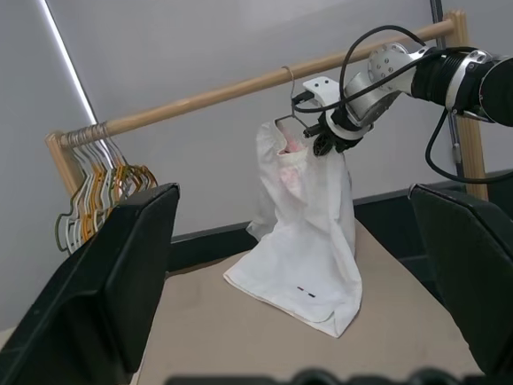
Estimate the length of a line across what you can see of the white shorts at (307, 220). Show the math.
True span ~ 24.9 cm
Edges: (286, 313), (323, 156)
Apparent span = sqrt((323 - 286)**2 + (313 - 156)**2) = 161 px
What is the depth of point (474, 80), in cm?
34.3
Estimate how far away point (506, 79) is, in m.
0.310
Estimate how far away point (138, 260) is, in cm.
7.1
